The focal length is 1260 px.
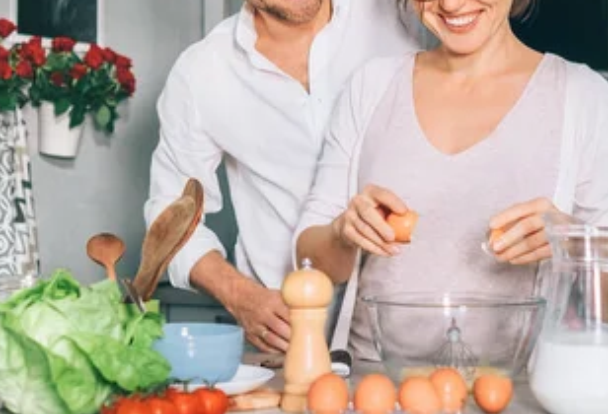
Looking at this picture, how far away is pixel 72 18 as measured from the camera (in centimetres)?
306

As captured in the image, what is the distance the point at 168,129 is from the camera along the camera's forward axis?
2437mm

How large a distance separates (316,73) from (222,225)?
1299 mm

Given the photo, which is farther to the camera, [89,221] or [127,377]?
[89,221]

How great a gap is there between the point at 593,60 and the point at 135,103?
3.85 ft

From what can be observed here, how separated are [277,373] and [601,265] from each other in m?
0.54

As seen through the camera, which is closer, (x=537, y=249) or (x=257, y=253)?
(x=537, y=249)

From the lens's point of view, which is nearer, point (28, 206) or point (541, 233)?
point (541, 233)

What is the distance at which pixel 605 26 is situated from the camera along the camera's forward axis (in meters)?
3.07

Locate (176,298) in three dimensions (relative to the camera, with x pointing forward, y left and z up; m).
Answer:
(3.25, 0.33, -0.23)

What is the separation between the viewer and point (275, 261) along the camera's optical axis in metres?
2.51

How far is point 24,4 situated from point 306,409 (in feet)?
6.12

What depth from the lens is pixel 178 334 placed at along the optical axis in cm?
142

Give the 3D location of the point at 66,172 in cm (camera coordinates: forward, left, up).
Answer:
(308, 58, 8)

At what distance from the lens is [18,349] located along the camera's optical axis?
1.30 meters

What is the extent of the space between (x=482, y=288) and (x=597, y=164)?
9.1 inches

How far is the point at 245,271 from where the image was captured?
258 centimetres

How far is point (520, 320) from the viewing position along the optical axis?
1.42m

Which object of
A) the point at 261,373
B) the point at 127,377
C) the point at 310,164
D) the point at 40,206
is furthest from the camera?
the point at 40,206

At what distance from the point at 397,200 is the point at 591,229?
325 millimetres

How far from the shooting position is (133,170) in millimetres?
3290

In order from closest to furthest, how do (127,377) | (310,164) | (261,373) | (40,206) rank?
(127,377)
(261,373)
(310,164)
(40,206)

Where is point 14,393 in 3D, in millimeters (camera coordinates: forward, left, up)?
(1320, 300, -194)
